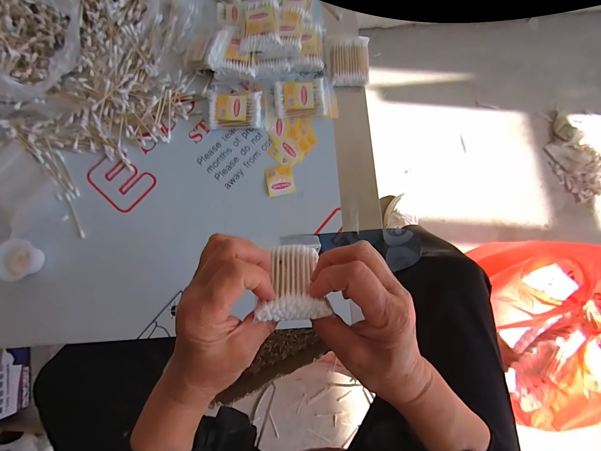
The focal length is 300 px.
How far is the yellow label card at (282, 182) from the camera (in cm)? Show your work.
Endpoints: (277, 165), (283, 195)
True size: about 4.4 cm
Size in pixels = sqrt((283 - 277)^2 + (195 - 165)^2) = 31 px
Distance = focal length * true size / size in pixels = 300 * 4.4 / 31 = 42.6 cm
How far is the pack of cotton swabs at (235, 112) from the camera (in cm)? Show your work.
Endpoints: (208, 110), (261, 110)
True size: about 8.0 cm
Size in pixels = 261 - 208 = 53 px
Distance = focal length * true size / size in pixels = 300 * 8.0 / 53 = 45.3 cm
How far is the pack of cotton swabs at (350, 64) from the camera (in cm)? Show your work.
Endpoints: (348, 36), (348, 87)
True size: about 8.0 cm
Size in pixels = 87 - 36 = 51 px
Distance = focal length * true size / size in pixels = 300 * 8.0 / 51 = 47.1 cm
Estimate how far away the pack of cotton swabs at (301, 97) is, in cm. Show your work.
Endpoints: (274, 102), (329, 102)
True size: about 8.4 cm
Size in pixels = 329 - 274 = 55 px
Distance = focal length * true size / size in pixels = 300 * 8.4 / 55 = 45.8 cm
